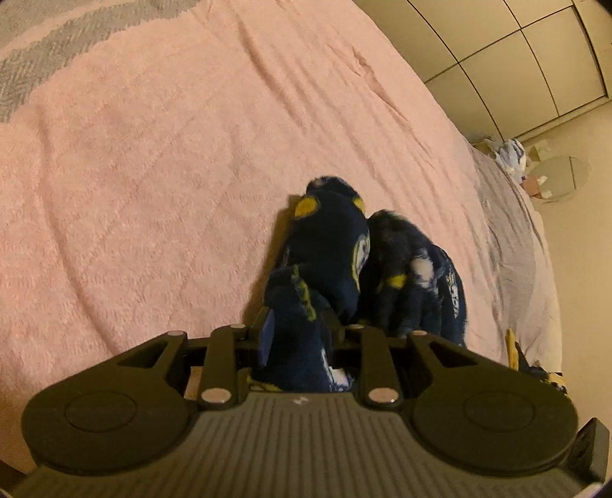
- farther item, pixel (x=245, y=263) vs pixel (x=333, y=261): Pixel (x=245, y=263).
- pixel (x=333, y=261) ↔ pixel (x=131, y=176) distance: 17.2 centimeters.
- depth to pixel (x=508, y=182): 113.9 centimeters.
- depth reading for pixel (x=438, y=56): 149.1 centimeters.
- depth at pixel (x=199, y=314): 19.5 centimeters.
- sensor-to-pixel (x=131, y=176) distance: 19.0 centimeters.
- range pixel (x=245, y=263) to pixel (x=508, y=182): 147.3 centimeters.
